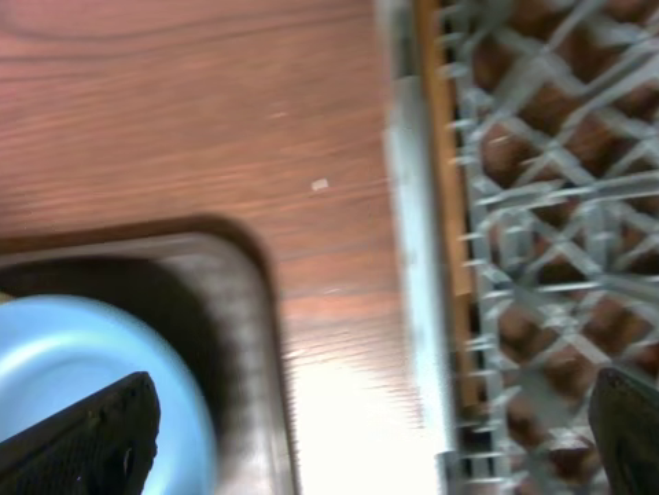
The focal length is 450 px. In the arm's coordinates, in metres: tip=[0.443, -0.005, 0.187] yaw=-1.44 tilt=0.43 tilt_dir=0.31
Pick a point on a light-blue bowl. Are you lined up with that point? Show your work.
Light-blue bowl: pixel (36, 351)
Where the gripper would land: (389, 297)
Error right in the image ≈ -0.239 m
Error up in the image ≈ -0.040 m
Image right, in the arm's axes = (cos(yaw), sin(yaw)) = (cos(-1.44), sin(-1.44)) = (0.130, -0.991)
Image up, in the arm's axes = (-sin(yaw), cos(yaw)) = (0.991, 0.130)
Move = error right × image right + error up × image up = -0.239 × (0.130, -0.991) + (-0.040) × (0.991, 0.130) = (-0.071, 0.232) m
Target = tip + move = (0.443, -0.005) + (-0.071, 0.232) = (0.372, 0.227) m
Length of the move = √((-0.071)² + 0.232²) = 0.243 m
Lined up (within 0.02 m)? 0.243 ≥ 0.02, so no
